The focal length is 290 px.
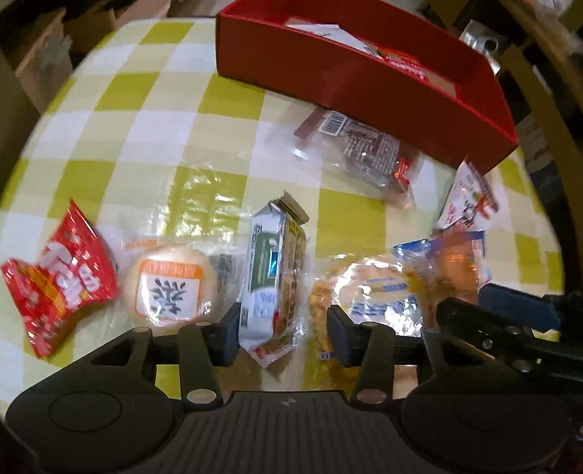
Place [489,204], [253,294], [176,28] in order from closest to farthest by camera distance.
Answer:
1. [253,294]
2. [489,204]
3. [176,28]

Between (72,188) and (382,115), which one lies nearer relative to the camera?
(72,188)

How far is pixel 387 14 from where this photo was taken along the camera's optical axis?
0.879ft

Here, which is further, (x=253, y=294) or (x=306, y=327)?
(x=306, y=327)

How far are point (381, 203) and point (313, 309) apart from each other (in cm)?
10.4

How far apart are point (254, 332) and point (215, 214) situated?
0.101 m

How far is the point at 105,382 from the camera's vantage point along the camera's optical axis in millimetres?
56

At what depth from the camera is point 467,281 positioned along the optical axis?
0.469ft

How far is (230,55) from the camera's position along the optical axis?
0.707 feet

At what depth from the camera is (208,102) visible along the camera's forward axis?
22.9 centimetres

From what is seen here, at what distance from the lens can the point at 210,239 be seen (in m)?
0.192

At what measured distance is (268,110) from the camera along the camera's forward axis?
235 mm

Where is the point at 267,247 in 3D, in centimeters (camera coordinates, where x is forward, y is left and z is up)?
(13.4, 1.1, -0.5)

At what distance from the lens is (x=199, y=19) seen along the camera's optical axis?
27.7 cm

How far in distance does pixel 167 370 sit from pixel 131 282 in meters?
0.067

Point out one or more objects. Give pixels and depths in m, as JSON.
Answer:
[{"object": "wafer pack", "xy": [274, 277], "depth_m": 0.129}, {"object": "worktop", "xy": [143, 112], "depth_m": 0.216}, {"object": "red candy bag", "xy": [58, 274], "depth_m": 0.147}, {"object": "round bun", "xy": [172, 283], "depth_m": 0.137}]

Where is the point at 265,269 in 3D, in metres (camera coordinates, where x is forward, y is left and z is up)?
(0.132, 0.012, -0.015)

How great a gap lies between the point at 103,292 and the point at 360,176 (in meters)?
0.205
